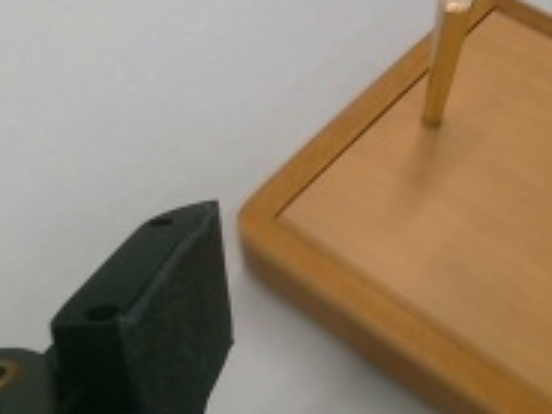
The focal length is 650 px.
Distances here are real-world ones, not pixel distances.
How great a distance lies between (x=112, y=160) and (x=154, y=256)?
0.374ft

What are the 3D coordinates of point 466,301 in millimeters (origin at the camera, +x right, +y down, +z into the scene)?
(42, 21, 137)

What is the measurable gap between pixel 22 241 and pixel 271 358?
74 mm

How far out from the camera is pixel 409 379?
14.2 cm

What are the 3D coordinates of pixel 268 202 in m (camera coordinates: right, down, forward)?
(-0.001, -0.001, 0.157)

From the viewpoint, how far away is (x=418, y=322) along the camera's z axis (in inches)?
5.34

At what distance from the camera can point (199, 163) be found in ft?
0.644

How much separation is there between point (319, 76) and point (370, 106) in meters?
0.044

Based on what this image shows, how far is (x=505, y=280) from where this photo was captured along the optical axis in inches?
5.49

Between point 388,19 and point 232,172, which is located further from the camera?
point 388,19

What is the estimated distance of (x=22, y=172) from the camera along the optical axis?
0.197 m

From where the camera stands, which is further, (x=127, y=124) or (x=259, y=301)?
(x=127, y=124)

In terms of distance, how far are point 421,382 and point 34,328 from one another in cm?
9.4

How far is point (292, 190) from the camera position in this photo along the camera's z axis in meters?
0.158

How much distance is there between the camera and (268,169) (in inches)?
7.61

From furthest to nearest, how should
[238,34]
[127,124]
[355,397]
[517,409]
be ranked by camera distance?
1. [238,34]
2. [127,124]
3. [355,397]
4. [517,409]

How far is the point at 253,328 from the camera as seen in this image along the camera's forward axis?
0.535ft

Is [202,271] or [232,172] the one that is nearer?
[202,271]

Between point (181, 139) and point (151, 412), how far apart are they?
0.131 metres

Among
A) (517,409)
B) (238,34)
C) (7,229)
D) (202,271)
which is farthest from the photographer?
(238,34)

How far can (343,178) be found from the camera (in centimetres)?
15.9

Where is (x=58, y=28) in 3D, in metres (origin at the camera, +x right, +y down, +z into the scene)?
(-0.070, -0.058, 0.233)

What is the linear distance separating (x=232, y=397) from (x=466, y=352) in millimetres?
56
